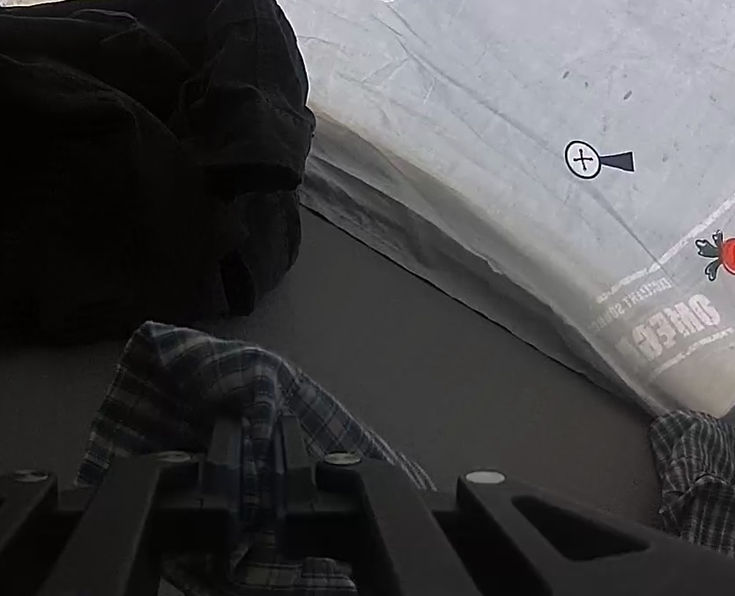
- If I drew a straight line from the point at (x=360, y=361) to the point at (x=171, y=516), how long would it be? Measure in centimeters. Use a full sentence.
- A string stretched from the point at (x=360, y=361) to the point at (x=171, y=516) would measure 31.2 cm.
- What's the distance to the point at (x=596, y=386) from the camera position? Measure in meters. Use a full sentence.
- Looking through the camera, the point at (x=596, y=386) is about 0.481 m away.
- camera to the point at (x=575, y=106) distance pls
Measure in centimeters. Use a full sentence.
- Measured from the camera, the point at (x=575, y=106) is 42.3 cm away.
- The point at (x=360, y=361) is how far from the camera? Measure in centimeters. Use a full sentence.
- The point at (x=360, y=361) lies at roughly 40.2 cm from the camera.
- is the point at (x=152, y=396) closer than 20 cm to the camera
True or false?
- true
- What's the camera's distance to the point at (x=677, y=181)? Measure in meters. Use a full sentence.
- Along the camera's viewing axis, the point at (x=677, y=181) is 0.415 m out.
